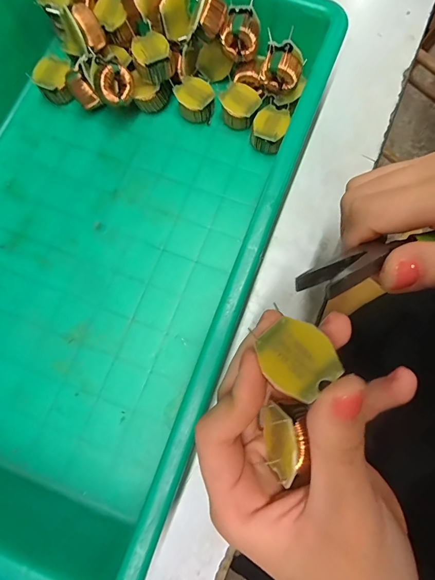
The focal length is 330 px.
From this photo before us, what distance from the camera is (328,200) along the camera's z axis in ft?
0.829

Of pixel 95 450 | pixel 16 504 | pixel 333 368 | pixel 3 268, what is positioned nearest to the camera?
pixel 333 368

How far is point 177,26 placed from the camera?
0.780ft

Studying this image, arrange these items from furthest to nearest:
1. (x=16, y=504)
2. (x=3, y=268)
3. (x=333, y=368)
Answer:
(x=3, y=268)
(x=16, y=504)
(x=333, y=368)

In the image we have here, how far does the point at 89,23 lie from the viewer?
0.766ft

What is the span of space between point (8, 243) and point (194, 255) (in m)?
0.139

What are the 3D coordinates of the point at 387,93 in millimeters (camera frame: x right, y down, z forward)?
(143, -165, 276)

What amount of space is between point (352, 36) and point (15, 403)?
0.403 metres

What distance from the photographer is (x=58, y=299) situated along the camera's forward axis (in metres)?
0.235

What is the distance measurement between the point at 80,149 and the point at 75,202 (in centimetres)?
4.6

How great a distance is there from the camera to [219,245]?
244 mm

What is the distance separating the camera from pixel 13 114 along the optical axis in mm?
268

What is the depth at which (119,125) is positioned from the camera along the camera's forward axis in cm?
26.4

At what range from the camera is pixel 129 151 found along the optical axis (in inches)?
10.26

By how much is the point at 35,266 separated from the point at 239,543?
21.5cm

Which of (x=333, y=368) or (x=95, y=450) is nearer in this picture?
(x=333, y=368)

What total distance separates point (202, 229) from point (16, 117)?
7.07 inches

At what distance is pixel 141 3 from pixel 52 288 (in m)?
0.210

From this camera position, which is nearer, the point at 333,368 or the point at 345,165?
the point at 333,368

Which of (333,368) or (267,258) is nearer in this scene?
(333,368)

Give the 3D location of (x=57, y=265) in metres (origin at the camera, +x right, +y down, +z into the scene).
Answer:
(-0.117, -0.018, 0.241)

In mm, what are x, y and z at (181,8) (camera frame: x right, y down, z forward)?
(-26, -201, 235)

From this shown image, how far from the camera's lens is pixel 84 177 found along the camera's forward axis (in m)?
0.256
